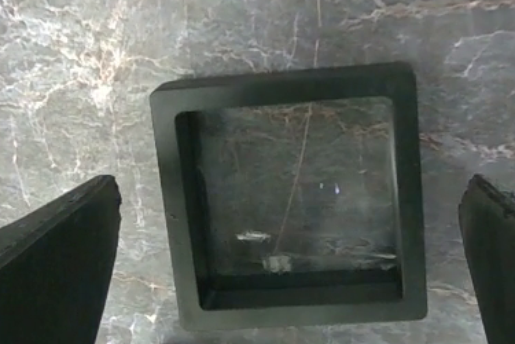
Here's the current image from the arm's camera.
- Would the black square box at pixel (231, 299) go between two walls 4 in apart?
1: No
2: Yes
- 2
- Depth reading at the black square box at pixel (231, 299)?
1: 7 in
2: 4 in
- 1
